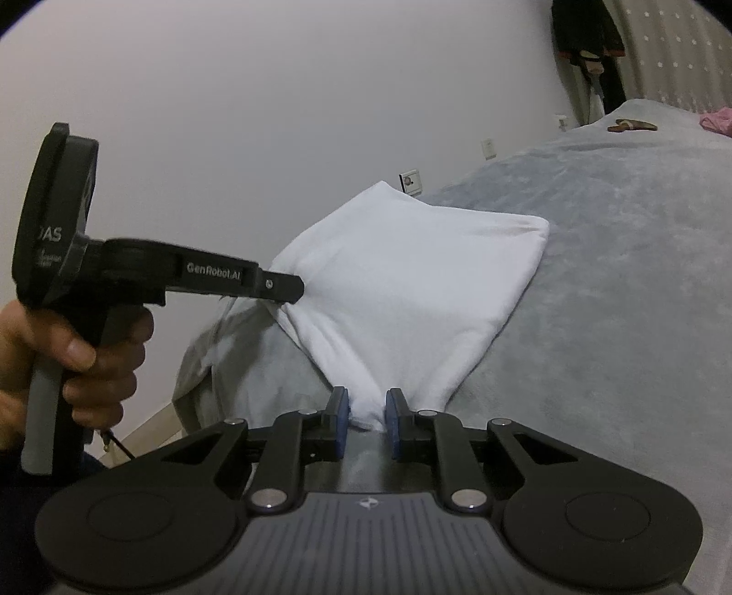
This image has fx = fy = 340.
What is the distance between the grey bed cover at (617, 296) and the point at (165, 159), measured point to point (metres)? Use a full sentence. The 3D distance between the grey bed cover at (617, 296) and the point at (165, 159) comes to 0.963 metres.
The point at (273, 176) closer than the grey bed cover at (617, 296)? No.
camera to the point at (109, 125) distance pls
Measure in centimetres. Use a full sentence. The range from the camera to the point at (109, 125) is 58.6 centimetres.
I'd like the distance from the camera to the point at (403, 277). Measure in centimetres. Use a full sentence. Along the camera's viewing axis, the point at (403, 277) is 20.3 centimetres out.
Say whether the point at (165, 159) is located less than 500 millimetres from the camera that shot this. No.
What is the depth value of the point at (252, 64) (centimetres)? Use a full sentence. From where the picture was taken, the point at (252, 64) is about 73.8 centimetres away.
